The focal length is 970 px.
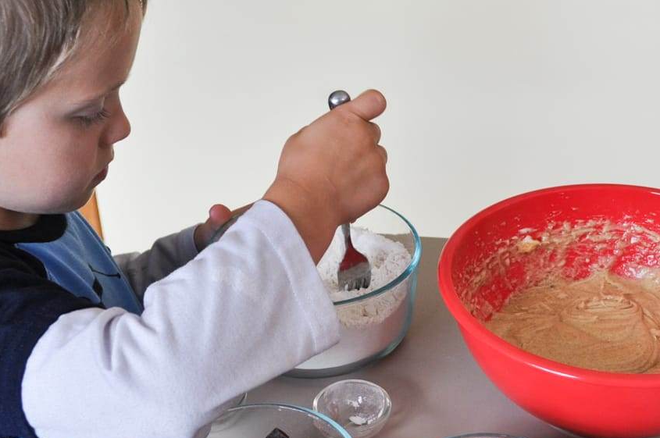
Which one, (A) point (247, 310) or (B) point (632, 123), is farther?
(B) point (632, 123)

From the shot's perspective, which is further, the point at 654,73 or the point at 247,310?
the point at 654,73

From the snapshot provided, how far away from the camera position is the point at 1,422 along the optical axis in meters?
0.72

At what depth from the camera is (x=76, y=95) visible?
2.61 feet

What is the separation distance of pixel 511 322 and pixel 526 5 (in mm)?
1168

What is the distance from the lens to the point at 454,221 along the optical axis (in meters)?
2.21

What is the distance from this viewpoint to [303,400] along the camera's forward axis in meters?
0.89

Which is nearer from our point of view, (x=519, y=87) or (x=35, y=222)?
(x=35, y=222)

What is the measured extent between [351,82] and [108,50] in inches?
52.4

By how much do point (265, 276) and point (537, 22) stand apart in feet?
4.61

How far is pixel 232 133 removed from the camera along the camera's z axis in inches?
86.6

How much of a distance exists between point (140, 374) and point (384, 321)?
301mm

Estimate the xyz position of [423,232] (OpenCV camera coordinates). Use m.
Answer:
(0.22, 0.03, 2.26)

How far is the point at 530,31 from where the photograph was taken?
78.3 inches

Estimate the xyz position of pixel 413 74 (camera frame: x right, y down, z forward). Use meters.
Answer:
(0.18, -0.30, 2.07)

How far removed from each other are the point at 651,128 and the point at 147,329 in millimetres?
1598

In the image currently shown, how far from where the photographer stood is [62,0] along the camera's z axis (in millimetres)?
771

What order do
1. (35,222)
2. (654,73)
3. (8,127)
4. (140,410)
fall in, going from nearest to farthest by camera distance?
(140,410)
(8,127)
(35,222)
(654,73)

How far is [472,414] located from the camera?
2.85 feet

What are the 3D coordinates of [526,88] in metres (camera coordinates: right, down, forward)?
(0.41, -0.27, 2.04)

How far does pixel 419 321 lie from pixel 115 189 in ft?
4.71

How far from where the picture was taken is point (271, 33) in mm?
2081

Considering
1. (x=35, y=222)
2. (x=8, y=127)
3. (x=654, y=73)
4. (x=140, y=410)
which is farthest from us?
(x=654, y=73)
